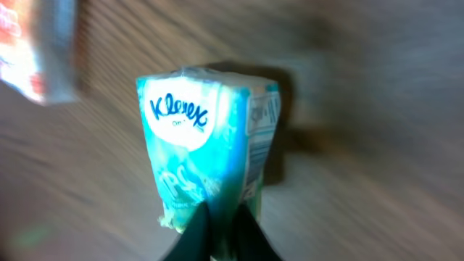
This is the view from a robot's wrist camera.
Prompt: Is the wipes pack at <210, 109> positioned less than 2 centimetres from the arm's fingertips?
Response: no

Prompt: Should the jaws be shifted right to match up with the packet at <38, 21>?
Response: no

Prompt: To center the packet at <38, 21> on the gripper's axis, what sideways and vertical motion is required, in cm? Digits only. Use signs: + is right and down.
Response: [-9.7, -7.2]

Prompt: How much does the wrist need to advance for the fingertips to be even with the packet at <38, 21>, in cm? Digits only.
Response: 5.7

